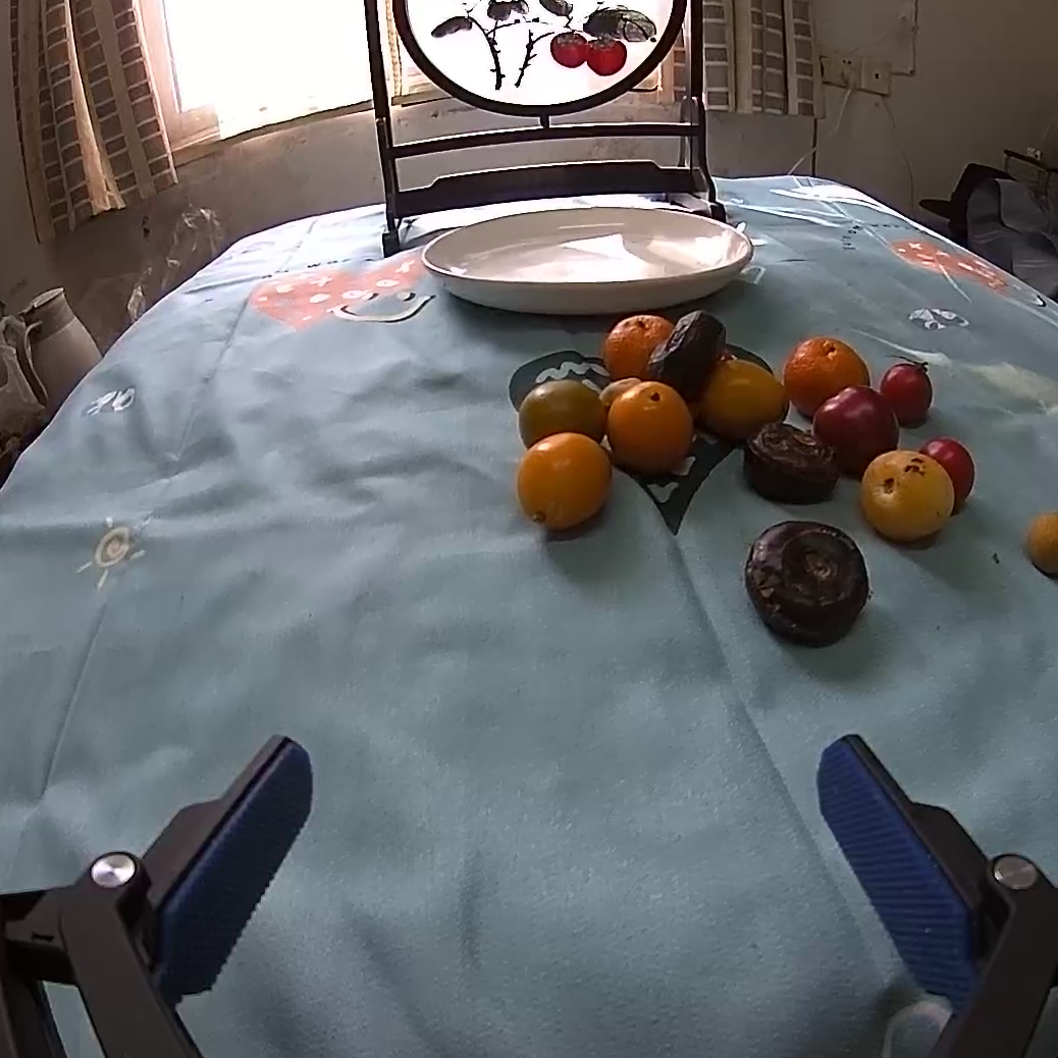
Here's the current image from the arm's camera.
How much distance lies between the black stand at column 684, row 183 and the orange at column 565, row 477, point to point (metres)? 0.568 metres.
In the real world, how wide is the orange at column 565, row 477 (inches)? 1.5 inches.
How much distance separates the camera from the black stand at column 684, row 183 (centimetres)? 61.1 centimetres.
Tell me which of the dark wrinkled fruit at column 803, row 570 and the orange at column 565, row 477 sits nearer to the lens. The dark wrinkled fruit.
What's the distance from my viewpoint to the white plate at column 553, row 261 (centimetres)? 48.0 centimetres.
